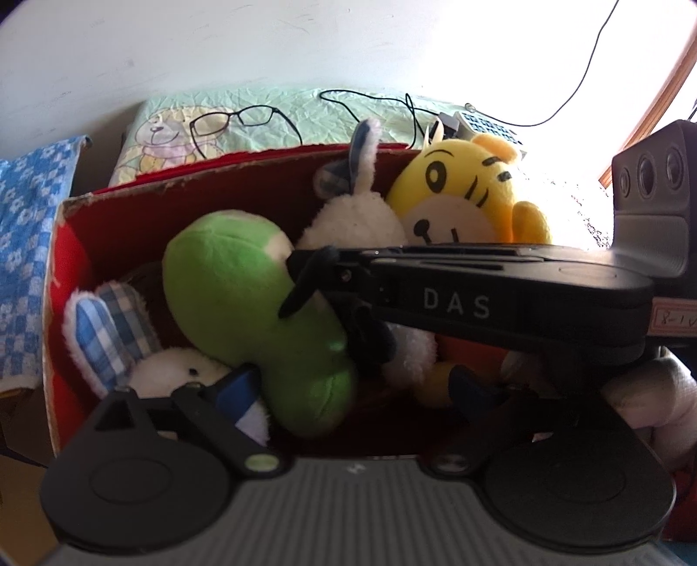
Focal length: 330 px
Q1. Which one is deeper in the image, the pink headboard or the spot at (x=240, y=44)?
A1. I don't see the pink headboard anywhere in the frame.

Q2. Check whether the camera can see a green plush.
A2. yes

